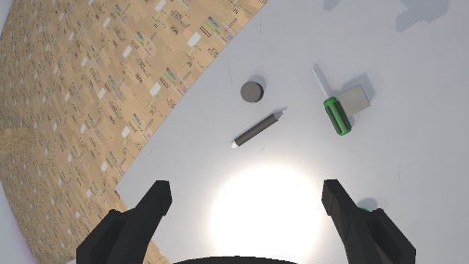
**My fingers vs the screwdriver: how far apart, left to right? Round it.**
5 inches right.

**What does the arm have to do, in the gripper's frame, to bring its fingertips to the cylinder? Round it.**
0 inches right, 1 inch up and 11 inches forward.

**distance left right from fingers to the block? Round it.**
6 inches right.

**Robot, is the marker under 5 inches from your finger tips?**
Nope.

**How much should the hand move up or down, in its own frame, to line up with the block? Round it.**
1 inch up.

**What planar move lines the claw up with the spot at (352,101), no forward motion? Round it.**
6 inches right and 1 inch up.

